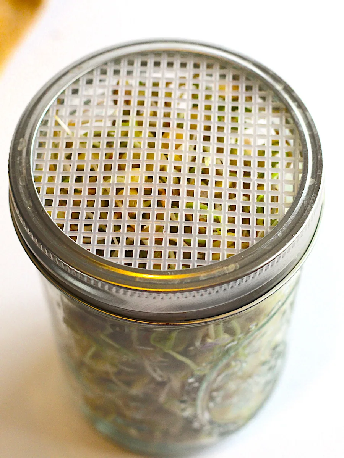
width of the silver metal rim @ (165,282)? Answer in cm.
8.9
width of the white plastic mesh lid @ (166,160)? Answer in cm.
8.4
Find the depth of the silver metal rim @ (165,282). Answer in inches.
9.8
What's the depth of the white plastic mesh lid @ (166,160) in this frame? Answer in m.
0.275
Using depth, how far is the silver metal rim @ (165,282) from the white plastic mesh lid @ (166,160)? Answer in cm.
4.5
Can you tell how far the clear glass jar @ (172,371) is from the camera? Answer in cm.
28.0
